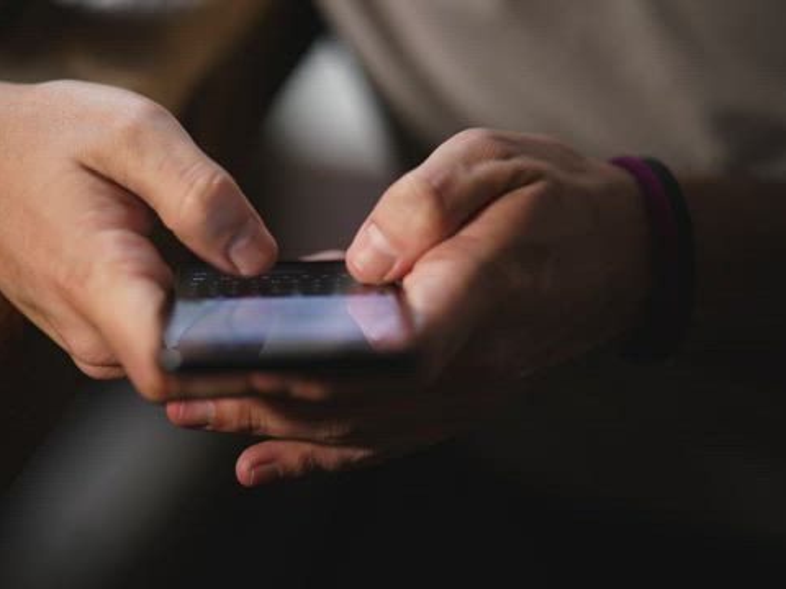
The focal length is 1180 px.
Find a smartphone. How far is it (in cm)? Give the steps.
Position in the image: (287, 321)
Edges: (169, 318), (411, 328)
Apparent size = sqrt((411 - 169)**2 + (328 - 318)**2) = 242 px
True size ~ 6.7 cm
Distance from the camera = focal length * true size / apparent size = 1180 * 6.7 / 242 = 32.7 cm
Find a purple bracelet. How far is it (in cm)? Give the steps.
Position in the image: (662, 269)
Edges: (644, 161), (665, 357)
Apparent size = sqrt((665 - 644)**2 + (357 - 161)**2) = 197 px
True size ~ 6.7 cm
Distance from the camera = focal length * true size / apparent size = 1180 * 6.7 / 197 = 40.1 cm
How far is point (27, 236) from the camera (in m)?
0.36
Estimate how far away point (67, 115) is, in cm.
36.4
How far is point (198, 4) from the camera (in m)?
0.47
